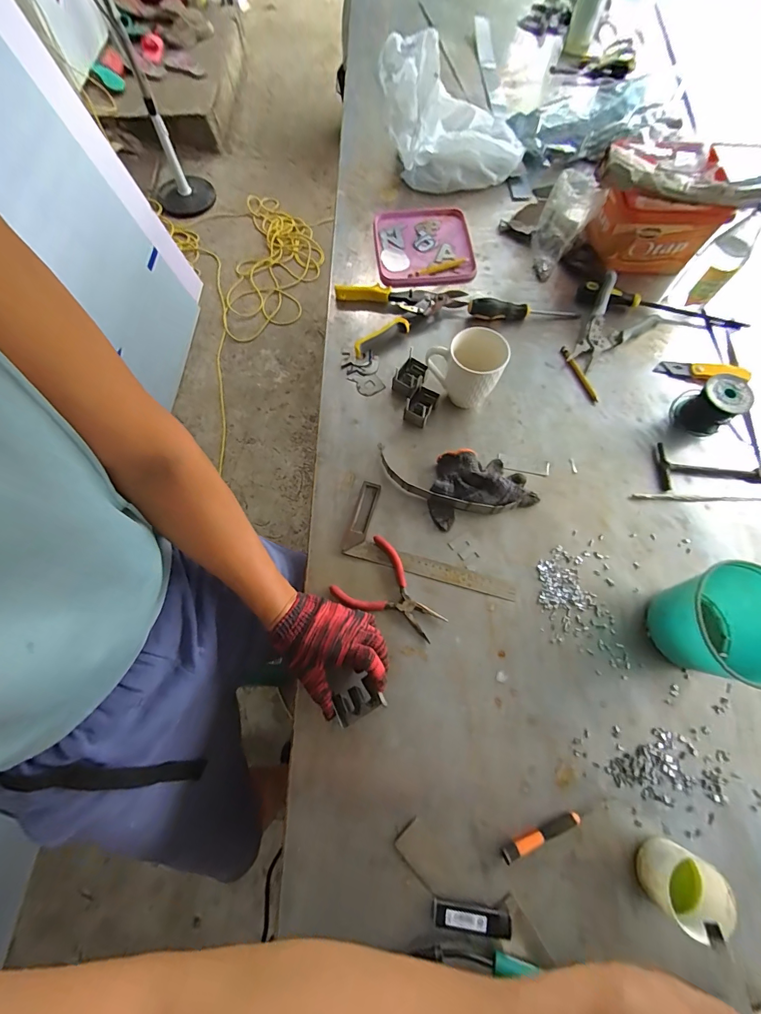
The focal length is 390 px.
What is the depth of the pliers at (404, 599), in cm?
52.6
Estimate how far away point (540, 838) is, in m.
0.431
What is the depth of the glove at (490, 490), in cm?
57.6
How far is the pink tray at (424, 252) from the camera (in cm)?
75.7
